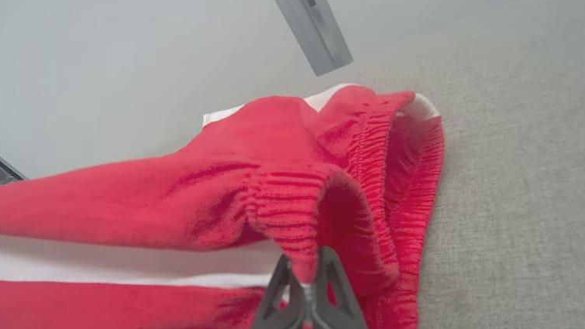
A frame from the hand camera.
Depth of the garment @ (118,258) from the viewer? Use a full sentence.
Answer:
The garment @ (118,258) sits 153 mm from the camera.
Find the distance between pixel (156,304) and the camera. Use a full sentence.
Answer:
The distance from the camera to pixel (156,304) is 149 mm.
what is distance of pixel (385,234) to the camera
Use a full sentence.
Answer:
Relative to the camera, pixel (385,234) sits at a depth of 149 mm.
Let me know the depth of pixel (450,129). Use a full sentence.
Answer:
The range from the camera to pixel (450,129) is 213 mm.
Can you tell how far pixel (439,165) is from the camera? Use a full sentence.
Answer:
In camera coordinates, pixel (439,165) has a depth of 183 mm.
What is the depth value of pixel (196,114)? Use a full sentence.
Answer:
The distance between the lens and pixel (196,114) is 838 mm.
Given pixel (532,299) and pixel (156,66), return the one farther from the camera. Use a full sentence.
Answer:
Looking at pixel (532,299) and pixel (156,66), the one further back is pixel (156,66).
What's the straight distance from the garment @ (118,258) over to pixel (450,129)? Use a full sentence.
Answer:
Taking depth into account, the garment @ (118,258) and pixel (450,129) are 178 mm apart.
